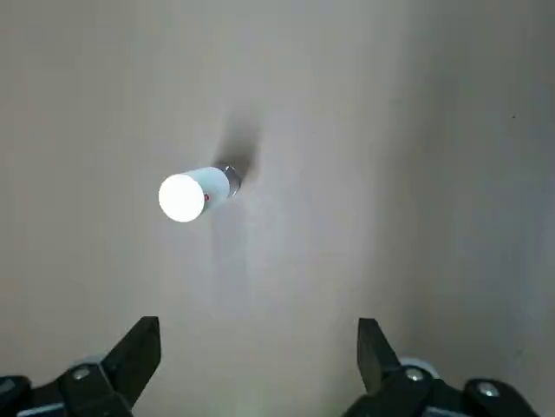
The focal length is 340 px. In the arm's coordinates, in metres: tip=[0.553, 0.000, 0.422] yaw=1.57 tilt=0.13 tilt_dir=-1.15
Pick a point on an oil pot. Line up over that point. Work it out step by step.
Oil pot: at (192, 192)
Where the gripper would land: (307, 198)
Gap right in the picture ~ -0.132 m
Gap up in the picture ~ 0.031 m
Picture right, in the arm's axes = (cos(yaw), sin(yaw)) = (cos(1.57), sin(1.57)) = (0.001, 1.000)
Picture up, in the arm's axes = (-sin(yaw), cos(yaw)) = (-1.000, 0.001)
Move = gap right * picture right + gap up * picture up = -0.132 * (0.001, 1.000) + 0.031 * (-1.000, 0.001) = (-0.031, -0.132) m
New position = tip + move = (0.553, 0.000) + (-0.031, -0.132) = (0.522, -0.132) m
Distance to move = sqrt((-0.031)**2 + (-0.132)**2) = 0.136 m
Already lined up (within 0.02 m)? 0.136 >= 0.02, so no
